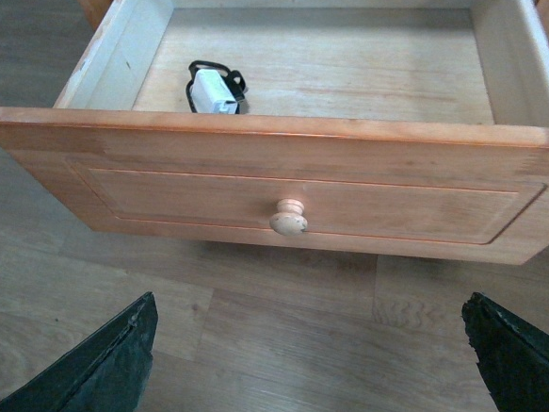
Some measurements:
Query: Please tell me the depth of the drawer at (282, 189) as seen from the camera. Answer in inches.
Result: 9.5
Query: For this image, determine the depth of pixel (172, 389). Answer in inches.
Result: 20.0
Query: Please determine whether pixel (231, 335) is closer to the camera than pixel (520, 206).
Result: no
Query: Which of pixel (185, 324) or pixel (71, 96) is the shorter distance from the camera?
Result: pixel (71, 96)
